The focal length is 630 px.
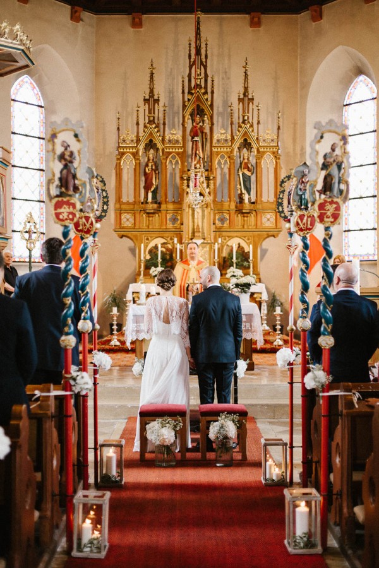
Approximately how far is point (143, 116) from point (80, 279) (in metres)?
10.3

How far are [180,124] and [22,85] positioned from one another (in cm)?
359

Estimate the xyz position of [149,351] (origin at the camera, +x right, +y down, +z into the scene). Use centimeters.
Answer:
(-40, 67, 617)

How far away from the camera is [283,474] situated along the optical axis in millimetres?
5203

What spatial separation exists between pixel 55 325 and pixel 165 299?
1.44 m

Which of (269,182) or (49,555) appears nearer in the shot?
(49,555)

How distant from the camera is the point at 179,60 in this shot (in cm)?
1448

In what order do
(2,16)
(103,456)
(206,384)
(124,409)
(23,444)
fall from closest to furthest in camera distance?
(23,444), (103,456), (206,384), (124,409), (2,16)

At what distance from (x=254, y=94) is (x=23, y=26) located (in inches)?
206

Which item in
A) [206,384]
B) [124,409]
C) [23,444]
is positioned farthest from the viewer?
[124,409]

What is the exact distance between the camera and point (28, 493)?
11.1 feet

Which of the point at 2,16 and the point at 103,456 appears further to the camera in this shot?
the point at 2,16

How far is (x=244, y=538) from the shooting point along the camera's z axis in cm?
405

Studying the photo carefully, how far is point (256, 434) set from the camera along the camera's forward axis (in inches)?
274

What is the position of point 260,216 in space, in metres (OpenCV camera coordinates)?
(1.46, -1.40, 12.88)

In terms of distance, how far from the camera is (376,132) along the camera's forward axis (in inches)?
517

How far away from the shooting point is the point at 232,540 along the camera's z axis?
13.2 feet

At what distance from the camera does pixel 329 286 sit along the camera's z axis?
4098 millimetres

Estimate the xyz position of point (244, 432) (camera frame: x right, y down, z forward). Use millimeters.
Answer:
(514, 1383, 5816)

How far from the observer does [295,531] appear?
387 cm

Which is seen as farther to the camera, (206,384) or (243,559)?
(206,384)

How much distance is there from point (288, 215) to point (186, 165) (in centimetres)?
754

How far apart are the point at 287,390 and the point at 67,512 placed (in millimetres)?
4653
